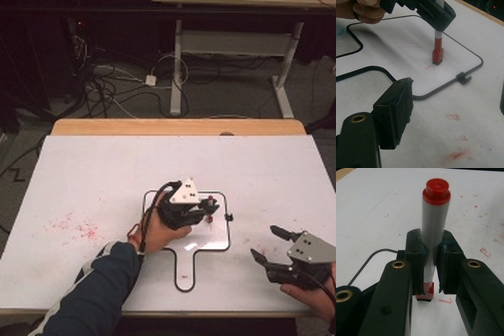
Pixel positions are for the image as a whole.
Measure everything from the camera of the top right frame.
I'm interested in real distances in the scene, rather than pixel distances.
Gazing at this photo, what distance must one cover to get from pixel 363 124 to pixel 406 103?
0.092 feet

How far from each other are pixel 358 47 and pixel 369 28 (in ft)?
0.186

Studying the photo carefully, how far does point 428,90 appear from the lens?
197 millimetres

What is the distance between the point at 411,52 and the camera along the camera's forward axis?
25.2cm

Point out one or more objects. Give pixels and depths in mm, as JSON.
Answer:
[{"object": "small black clip", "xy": [463, 78], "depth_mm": 220}]

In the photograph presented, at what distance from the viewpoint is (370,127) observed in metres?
0.064

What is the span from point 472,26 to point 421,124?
1.013 ft

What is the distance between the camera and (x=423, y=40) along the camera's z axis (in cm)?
28.3

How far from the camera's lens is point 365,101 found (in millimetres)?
182

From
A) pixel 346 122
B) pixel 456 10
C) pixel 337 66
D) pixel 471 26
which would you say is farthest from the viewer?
pixel 456 10

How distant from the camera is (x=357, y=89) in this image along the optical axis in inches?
7.56

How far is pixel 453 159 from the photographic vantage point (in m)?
0.143

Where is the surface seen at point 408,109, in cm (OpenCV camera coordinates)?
(-0.7, 1.5, 9.4)

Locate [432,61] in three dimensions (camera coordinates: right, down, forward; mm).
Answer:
(20, -35, 236)

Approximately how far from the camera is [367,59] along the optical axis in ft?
0.744

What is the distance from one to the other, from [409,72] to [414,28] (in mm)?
134

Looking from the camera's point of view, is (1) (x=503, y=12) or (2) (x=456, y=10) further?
(1) (x=503, y=12)

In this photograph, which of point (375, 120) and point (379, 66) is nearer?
point (375, 120)
